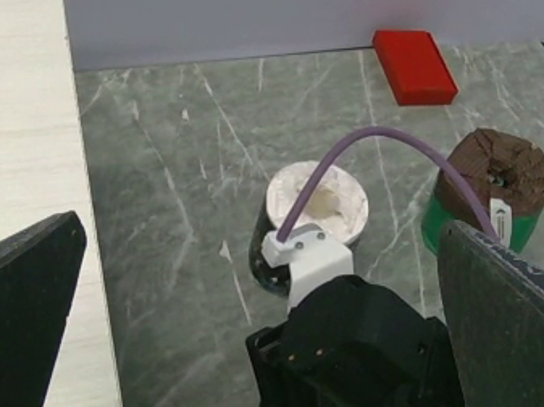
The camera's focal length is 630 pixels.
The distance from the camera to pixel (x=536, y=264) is 73.0 centimetres.
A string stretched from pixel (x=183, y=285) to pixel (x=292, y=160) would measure 21.1 centimetres.
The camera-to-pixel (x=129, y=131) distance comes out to 73.9 centimetres.
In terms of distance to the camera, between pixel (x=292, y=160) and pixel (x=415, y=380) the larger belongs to pixel (x=292, y=160).
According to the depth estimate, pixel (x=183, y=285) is 63.7 centimetres from the camera.
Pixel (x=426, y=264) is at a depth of 70.3 centimetres.
